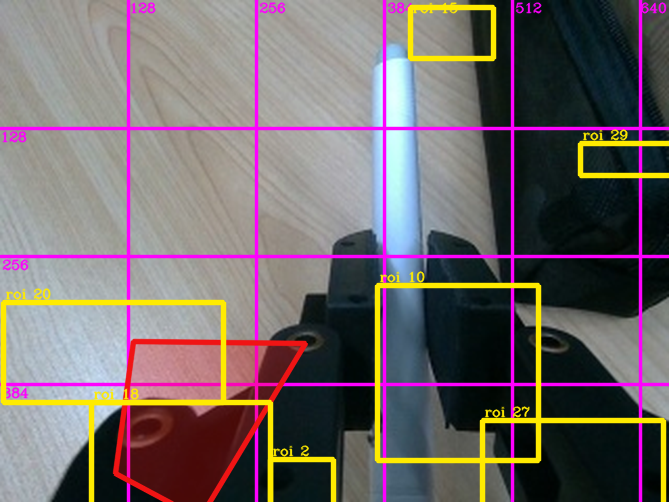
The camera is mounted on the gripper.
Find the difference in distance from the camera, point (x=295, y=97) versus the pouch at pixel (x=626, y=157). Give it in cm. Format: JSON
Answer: {"value_cm": 10.7}
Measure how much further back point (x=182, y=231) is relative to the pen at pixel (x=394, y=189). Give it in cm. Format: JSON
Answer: {"value_cm": 6.4}
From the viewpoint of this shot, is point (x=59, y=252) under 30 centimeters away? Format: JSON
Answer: {"value": true}
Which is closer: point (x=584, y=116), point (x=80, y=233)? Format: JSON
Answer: {"value": "point (x=584, y=116)"}
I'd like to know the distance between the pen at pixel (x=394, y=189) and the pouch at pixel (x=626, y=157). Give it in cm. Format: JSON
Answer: {"value_cm": 5.6}
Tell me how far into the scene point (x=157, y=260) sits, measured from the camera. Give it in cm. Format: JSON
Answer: {"value_cm": 17.2}
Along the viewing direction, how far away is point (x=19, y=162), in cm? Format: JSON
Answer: {"value_cm": 19.7}
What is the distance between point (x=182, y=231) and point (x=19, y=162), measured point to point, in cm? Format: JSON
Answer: {"value_cm": 8.3}
